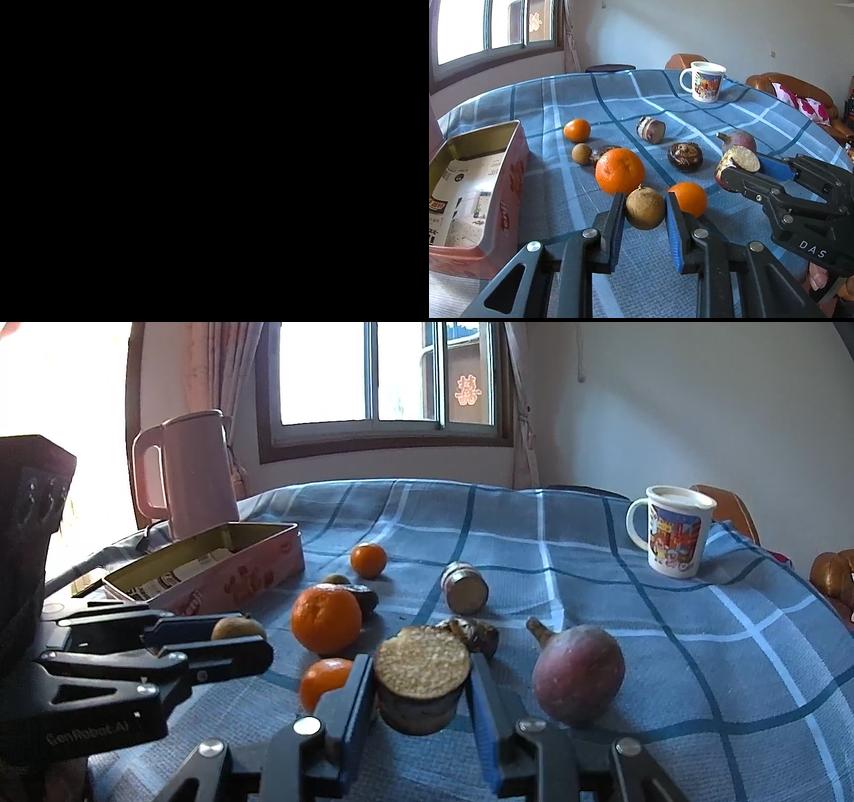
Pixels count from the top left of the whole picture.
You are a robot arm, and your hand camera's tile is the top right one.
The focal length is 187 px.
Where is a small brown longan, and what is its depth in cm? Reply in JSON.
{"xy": [644, 208], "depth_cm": 10.0}
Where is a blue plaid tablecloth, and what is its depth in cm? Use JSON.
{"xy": [586, 110], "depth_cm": 36.3}
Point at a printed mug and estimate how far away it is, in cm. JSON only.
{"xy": [706, 84], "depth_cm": 43.9}
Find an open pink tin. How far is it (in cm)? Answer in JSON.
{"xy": [498, 183], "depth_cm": 11.9}
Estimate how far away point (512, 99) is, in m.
0.342
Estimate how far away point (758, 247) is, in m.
0.061
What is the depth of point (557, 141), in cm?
26.0
